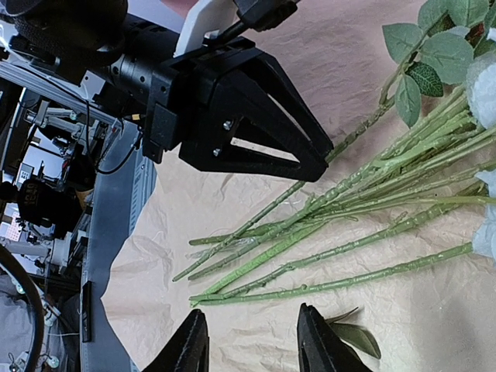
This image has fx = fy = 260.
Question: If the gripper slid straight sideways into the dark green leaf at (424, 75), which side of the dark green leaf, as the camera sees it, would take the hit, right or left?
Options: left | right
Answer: left

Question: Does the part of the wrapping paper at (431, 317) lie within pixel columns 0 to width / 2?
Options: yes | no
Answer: no

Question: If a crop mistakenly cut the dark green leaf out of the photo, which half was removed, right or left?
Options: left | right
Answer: right

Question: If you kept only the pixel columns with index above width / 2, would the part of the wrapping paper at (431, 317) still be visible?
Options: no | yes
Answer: yes

